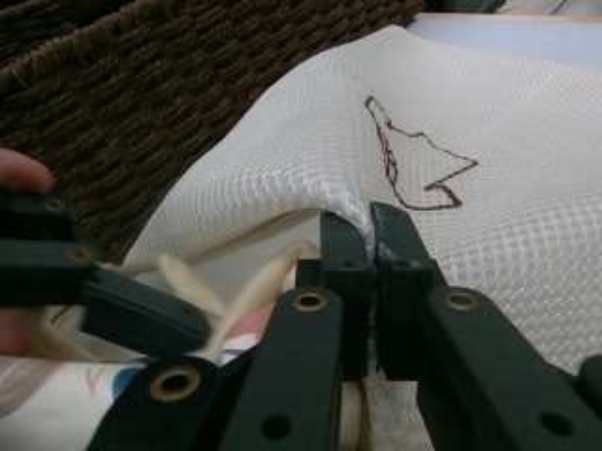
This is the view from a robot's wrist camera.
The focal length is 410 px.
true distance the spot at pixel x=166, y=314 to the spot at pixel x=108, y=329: 1.6 centimetres
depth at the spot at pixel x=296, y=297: 7.3 centimetres
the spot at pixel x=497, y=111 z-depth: 24.6 centimetres
